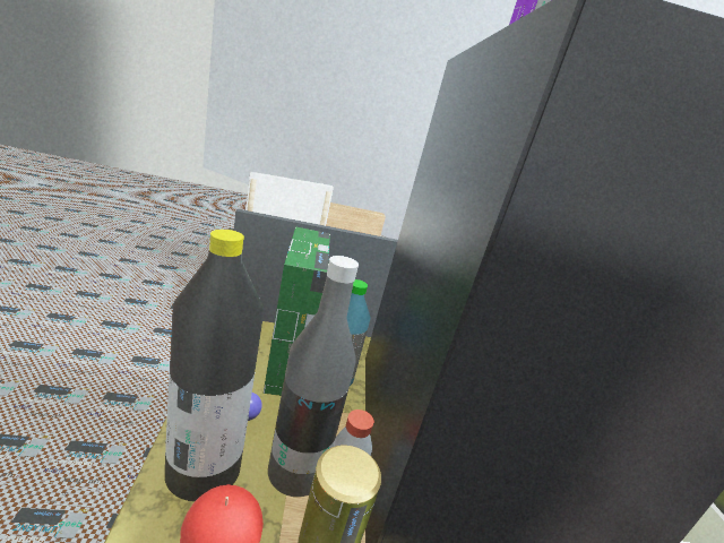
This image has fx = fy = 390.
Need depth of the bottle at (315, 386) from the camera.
Estimated at 418 mm.
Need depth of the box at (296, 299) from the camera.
Estimated at 568 mm.
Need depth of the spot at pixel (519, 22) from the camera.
Estimated at 308 mm.
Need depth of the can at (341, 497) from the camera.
Estimated at 363 mm.
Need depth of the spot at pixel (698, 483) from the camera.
Estimated at 362 mm.
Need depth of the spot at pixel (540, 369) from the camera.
Estimated at 314 mm.
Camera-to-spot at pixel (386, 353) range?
I'd estimate 570 mm.
